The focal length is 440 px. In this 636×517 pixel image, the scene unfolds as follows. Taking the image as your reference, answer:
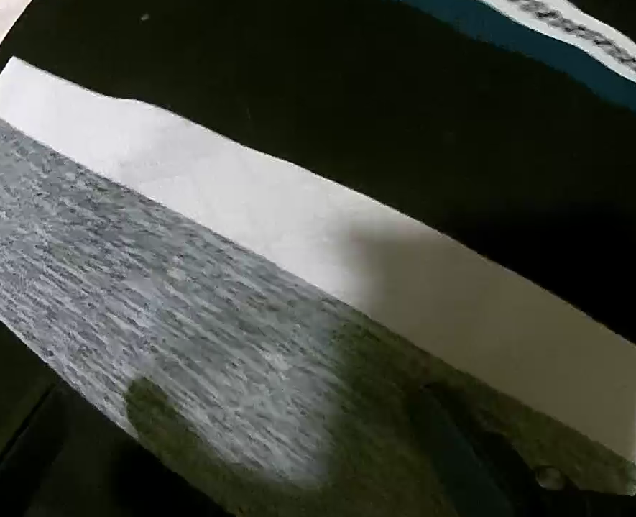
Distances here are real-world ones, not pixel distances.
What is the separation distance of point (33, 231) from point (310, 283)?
113 mm

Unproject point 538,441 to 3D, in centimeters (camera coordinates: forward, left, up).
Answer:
(9.9, -6.1, -4.7)

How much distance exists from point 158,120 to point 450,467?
14.1 cm

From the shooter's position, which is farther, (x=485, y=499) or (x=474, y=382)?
(x=474, y=382)

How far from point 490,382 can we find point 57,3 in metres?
0.25

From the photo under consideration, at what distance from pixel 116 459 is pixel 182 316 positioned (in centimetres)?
5.5

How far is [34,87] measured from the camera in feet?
0.53

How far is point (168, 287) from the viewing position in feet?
0.43

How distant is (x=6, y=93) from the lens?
16.8 cm

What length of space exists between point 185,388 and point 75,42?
161 millimetres

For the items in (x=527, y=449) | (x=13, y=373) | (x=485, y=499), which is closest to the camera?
(x=485, y=499)

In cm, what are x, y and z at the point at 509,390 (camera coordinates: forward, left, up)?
(10.4, -5.2, -3.4)

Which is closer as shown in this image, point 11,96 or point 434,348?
point 434,348

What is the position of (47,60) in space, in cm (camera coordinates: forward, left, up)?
(16.4, 12.4, 9.7)

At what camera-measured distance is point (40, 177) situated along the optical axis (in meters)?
0.15

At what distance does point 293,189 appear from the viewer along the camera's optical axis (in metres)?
0.13

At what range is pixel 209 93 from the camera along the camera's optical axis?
5.51 inches

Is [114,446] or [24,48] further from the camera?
[24,48]

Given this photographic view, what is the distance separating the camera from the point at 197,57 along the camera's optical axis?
144 millimetres

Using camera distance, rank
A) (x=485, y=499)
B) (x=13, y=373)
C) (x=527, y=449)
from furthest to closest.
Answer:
(x=13, y=373), (x=527, y=449), (x=485, y=499)

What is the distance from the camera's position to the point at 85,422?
12.7cm

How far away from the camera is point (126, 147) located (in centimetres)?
14.4
